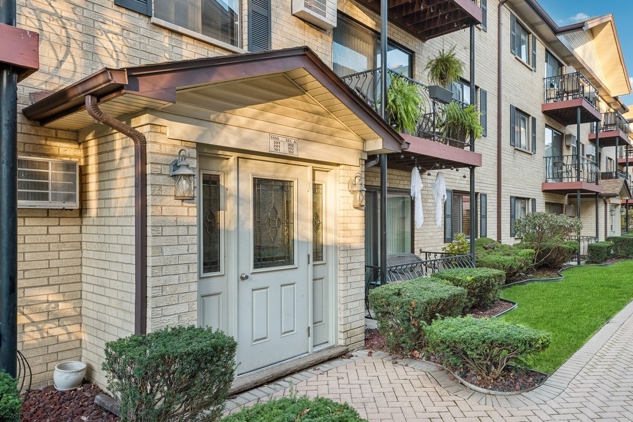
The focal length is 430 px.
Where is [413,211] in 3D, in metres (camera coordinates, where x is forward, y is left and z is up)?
(10.81, -2.48, -0.02)

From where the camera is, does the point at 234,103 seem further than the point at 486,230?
No

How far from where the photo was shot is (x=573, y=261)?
1741 cm

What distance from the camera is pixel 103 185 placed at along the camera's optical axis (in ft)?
16.3

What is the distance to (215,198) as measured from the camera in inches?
203

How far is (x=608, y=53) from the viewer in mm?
24497

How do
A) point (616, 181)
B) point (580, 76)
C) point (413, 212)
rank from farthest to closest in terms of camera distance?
point (616, 181), point (580, 76), point (413, 212)

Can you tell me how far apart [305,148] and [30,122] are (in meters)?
2.99

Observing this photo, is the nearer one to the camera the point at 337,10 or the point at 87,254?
the point at 87,254

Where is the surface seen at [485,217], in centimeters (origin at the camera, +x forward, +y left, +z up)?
(1403, -568, -22)

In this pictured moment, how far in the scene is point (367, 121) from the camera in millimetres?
6121

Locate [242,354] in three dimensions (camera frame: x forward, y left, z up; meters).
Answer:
(5.25, 0.86, -1.72)

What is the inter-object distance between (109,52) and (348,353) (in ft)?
16.3

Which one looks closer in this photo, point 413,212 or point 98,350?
point 98,350

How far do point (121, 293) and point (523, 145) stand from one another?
15979 millimetres

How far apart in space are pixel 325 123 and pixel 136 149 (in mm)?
2589

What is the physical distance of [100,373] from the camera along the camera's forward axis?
195 inches

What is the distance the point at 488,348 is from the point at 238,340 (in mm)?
2907

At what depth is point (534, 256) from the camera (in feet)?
43.3

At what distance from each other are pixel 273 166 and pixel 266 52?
156cm

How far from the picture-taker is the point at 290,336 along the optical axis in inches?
227

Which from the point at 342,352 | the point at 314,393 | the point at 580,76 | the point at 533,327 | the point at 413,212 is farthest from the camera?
the point at 580,76

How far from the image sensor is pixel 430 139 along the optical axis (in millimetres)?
9397
